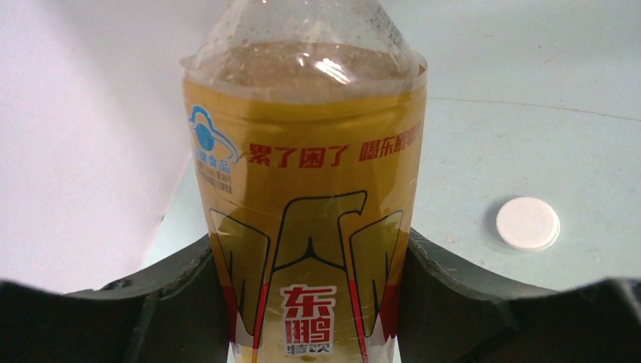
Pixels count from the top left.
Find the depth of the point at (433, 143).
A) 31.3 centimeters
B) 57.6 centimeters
A)
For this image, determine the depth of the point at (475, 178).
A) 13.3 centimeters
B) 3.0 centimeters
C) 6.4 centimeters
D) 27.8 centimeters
D)
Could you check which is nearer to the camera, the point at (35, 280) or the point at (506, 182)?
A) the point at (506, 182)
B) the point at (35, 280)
A)
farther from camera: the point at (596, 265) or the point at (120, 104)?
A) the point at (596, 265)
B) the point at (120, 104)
B)
